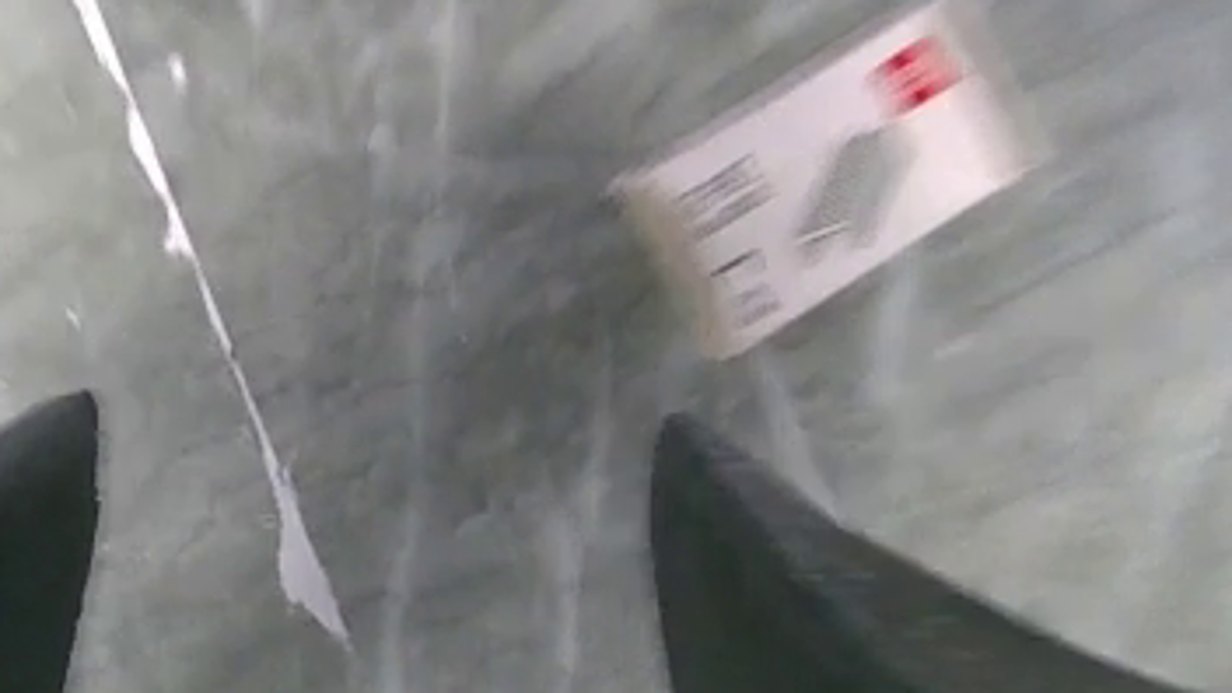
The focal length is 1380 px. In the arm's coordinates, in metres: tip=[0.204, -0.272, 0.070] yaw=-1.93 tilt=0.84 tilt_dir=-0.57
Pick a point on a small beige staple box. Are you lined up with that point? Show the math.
Small beige staple box: pixel (869, 148)
Where the gripper would land if it went straight down: (301, 360)
Gap right in the image ≈ 0.081 m
Gap up in the image ≈ 0.034 m
Image right, in the arm's axes = (cos(yaw), sin(yaw)) = (cos(-1.93), sin(-1.93)) = (-0.352, -0.936)
Image up, in the arm's axes = (-sin(yaw), cos(yaw)) = (0.936, -0.352)
Move = gap right × image right + gap up × image up = 0.081 × (-0.352, -0.936) + 0.034 × (0.936, -0.352) = (0.003, -0.088) m
Goal = tip + move = (0.204, -0.272) + (0.003, -0.088) = (0.207, -0.360) m
Distance to move = √(0.003² + (-0.088)²) = 0.088 m
Lined up (within 0.02 m)? 0.088 ≥ 0.02, so no
